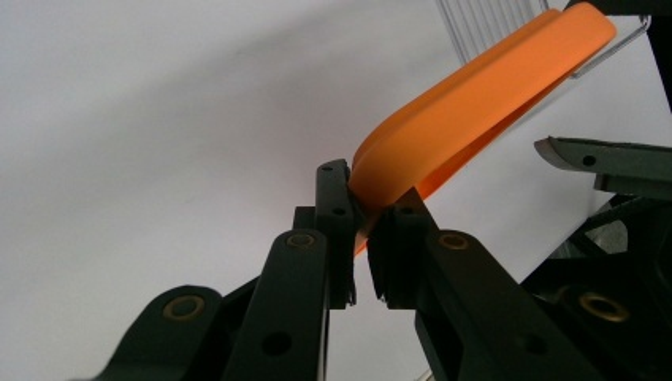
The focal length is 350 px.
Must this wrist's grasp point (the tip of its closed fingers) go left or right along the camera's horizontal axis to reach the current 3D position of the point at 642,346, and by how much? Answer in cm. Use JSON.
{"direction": "right", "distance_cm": 3.3}

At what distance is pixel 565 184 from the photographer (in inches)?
12.64

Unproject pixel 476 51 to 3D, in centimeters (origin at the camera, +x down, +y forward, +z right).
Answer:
(-11.0, 27.2, 11.1)

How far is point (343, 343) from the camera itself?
9.37 inches

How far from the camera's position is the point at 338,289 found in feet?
0.28

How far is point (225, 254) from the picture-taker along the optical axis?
0.21 m

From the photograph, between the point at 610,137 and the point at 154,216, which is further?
the point at 610,137

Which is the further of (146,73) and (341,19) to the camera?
(341,19)

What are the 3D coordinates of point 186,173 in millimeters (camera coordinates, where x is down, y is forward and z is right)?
(-10, 196, -85)

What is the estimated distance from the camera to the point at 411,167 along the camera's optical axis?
0.08 metres

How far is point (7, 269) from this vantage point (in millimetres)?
166

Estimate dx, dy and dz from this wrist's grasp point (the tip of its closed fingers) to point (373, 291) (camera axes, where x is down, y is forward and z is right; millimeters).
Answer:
(64, 132, 17)

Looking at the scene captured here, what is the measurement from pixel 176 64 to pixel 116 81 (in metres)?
0.03

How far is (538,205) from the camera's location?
308 mm

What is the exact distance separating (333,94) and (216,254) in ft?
0.41

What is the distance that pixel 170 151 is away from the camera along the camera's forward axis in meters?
0.19

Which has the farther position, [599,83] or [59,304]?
[599,83]

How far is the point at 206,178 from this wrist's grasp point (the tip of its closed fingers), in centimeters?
12.2

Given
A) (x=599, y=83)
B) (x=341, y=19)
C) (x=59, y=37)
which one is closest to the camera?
(x=59, y=37)

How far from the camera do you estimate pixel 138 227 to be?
7.38 inches

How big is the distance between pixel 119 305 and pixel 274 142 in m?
0.12

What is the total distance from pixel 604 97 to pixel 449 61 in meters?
0.19

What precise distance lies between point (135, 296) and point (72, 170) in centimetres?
7.4

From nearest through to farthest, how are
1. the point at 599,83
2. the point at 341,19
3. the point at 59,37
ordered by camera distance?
the point at 59,37, the point at 341,19, the point at 599,83

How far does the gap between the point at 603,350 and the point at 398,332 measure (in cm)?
22.4

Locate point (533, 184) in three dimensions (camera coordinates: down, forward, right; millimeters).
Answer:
(-5, 305, 176)

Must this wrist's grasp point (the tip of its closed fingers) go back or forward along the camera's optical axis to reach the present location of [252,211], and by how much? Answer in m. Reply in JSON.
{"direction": "forward", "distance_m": 0.098}
